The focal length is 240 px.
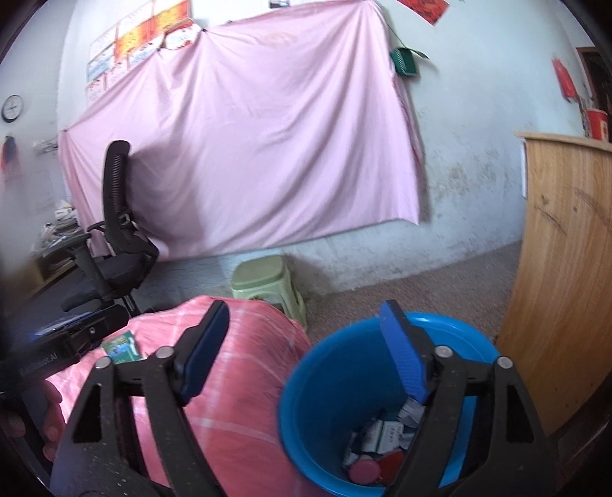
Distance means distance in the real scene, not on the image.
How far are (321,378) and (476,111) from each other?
4.433ft

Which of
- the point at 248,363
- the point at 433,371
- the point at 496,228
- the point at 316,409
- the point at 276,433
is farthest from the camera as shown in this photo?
the point at 496,228

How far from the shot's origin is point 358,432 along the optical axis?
13.25 inches

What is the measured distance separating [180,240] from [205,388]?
0.98 metres

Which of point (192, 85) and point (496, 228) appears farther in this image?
point (496, 228)

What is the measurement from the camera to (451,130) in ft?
2.87

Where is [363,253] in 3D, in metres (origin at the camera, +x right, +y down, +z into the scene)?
(0.294, 0.045, 1.103)

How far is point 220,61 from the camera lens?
758 mm

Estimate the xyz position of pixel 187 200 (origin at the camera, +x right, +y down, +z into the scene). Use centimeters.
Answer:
(-51.9, -19.9, 96.7)

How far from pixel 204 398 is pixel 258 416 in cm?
5.7

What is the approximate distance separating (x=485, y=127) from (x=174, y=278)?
1.89 m

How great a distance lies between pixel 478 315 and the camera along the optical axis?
743mm

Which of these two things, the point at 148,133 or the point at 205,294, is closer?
the point at 148,133

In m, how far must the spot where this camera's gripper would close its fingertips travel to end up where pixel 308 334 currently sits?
0.90

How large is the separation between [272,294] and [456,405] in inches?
33.63

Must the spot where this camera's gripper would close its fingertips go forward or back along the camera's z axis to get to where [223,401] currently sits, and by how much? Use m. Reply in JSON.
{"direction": "forward", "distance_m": 0.049}

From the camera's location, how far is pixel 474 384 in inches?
2.15

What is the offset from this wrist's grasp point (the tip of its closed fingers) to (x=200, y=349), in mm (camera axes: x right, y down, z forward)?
(-39, 3, -54)

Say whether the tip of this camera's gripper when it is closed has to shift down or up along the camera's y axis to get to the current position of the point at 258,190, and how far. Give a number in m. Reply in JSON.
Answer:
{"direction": "up", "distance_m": 0.261}

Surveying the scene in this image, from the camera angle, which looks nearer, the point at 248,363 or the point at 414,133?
the point at 248,363

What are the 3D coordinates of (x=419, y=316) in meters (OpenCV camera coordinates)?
(0.167, 0.104, 0.296)

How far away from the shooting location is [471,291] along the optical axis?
34.67 inches

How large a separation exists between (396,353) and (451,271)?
123.8 centimetres

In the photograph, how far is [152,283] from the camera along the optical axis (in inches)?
45.84

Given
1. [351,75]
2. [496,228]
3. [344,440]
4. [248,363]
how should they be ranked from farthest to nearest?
[496,228]
[351,75]
[344,440]
[248,363]

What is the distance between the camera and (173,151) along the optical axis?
89.8cm

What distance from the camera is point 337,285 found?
1.17 metres
